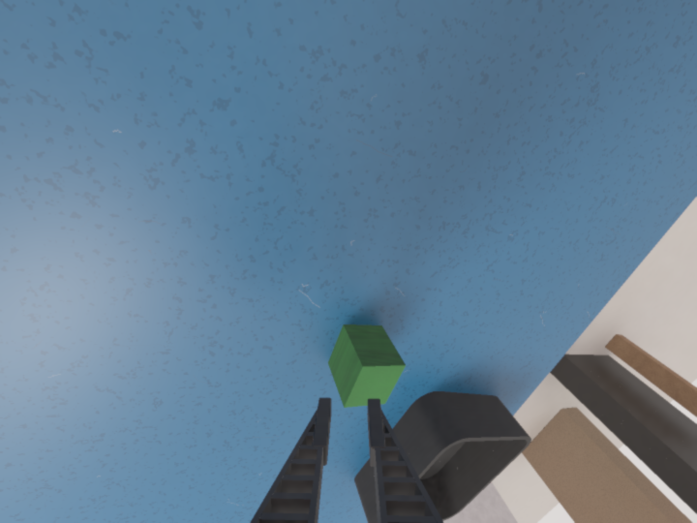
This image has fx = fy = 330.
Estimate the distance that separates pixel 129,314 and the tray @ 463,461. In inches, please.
12.0 in
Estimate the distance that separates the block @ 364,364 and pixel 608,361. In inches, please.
102.5 in
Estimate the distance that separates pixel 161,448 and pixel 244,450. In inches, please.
1.9 in
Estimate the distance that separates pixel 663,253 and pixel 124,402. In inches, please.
93.1 in
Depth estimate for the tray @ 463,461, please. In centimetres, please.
30.4 cm
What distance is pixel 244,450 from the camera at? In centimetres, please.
20.7 cm
